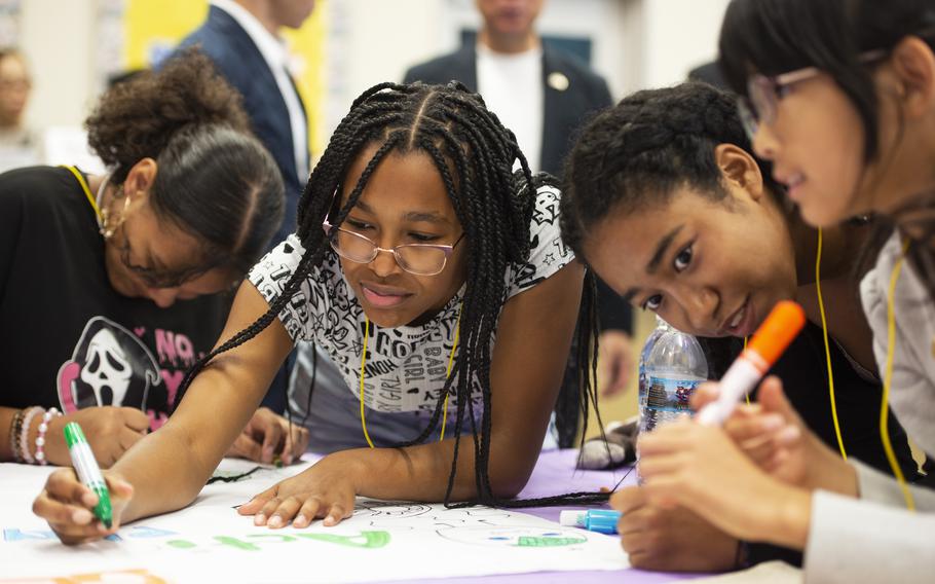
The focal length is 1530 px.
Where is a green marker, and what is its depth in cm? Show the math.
Position in the image: (88, 471)
Edge pixels: (69, 422), (110, 525)
Apparent size = sqrt((110 - 69)^2 + (525 - 422)^2) = 111 px
Physical size: about 12.0 cm
Depth = focal length * physical size / apparent size = 1530 * 12.0 / 111 = 165.4 cm
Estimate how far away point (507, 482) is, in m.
1.943
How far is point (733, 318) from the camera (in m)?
1.724
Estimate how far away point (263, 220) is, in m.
2.277
